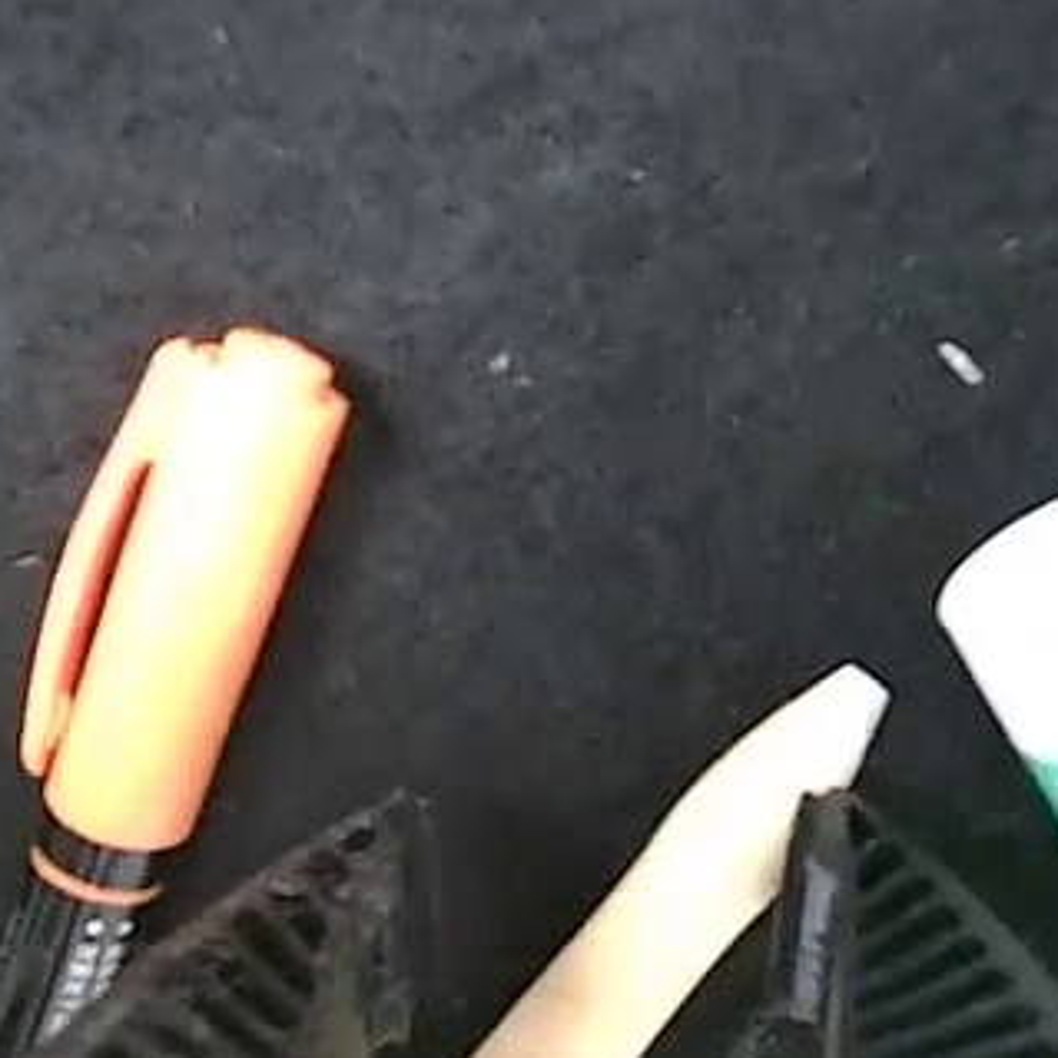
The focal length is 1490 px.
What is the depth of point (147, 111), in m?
0.11
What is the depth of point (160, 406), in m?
0.11
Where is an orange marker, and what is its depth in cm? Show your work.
Position in the image: (190, 522)
Opposite edges: (31, 685), (217, 754)
Apparent span = sqrt((217 - 31)^2 + (754 - 685)^2) = 198 px
Actual span ≈ 1.6 cm
Depth = focal length * actual span / apparent span = 1490 * 1.6 / 198 = 12.0 cm
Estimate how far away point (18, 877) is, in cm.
12.9
